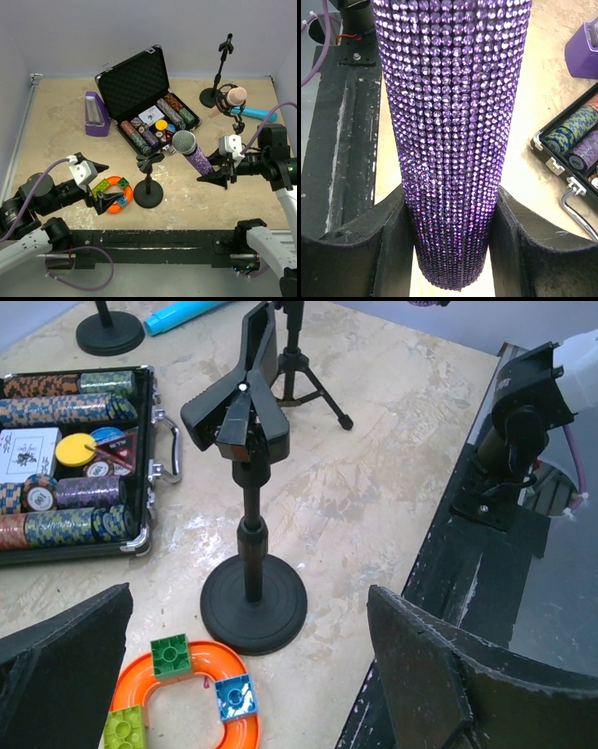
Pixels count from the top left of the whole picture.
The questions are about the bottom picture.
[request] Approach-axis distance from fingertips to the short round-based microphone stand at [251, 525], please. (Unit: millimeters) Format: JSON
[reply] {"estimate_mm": 113}
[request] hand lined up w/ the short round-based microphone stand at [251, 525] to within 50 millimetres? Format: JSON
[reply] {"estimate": false}
